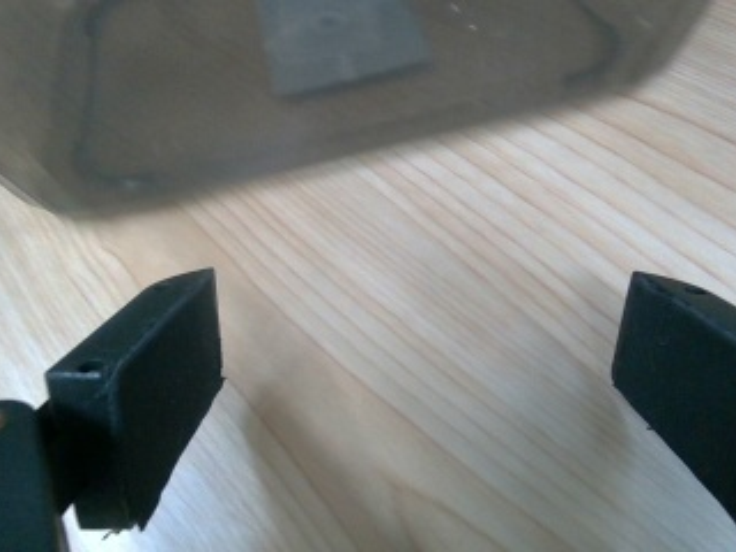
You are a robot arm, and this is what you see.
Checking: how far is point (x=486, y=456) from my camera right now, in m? ~0.101 meters
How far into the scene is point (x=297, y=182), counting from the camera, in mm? ~140 millimeters
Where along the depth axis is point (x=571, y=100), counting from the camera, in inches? ~5.8 inches
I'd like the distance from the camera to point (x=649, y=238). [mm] ~122 millimeters
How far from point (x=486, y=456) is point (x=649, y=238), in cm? ~6.8 centimeters
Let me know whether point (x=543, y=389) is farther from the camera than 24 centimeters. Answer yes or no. no
